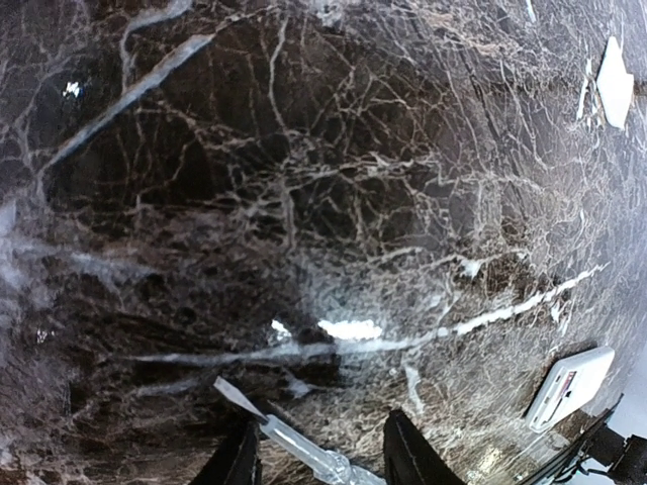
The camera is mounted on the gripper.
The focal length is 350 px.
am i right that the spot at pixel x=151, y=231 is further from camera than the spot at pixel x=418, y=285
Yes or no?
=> no
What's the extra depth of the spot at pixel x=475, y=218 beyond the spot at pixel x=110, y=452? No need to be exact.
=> 0.03 metres
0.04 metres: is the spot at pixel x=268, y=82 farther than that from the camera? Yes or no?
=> yes
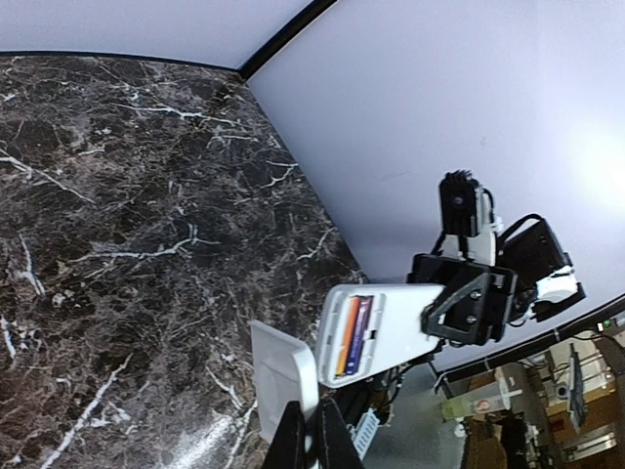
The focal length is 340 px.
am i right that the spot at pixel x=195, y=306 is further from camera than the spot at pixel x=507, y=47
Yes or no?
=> no
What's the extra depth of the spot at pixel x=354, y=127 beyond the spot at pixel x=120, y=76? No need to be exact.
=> 0.31 metres
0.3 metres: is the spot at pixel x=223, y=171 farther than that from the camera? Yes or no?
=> yes
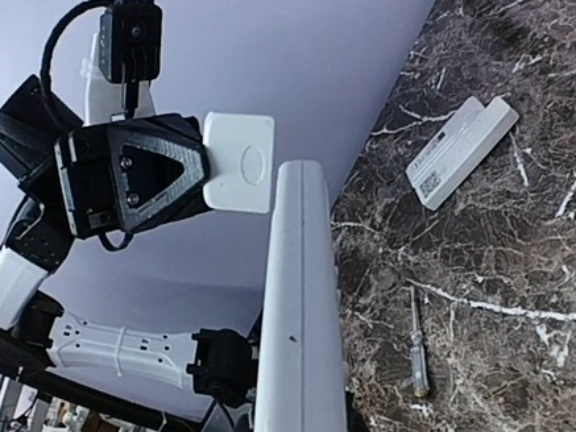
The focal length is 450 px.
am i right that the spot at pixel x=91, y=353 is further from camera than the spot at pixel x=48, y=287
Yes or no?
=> no
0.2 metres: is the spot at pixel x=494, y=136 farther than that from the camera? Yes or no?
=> yes
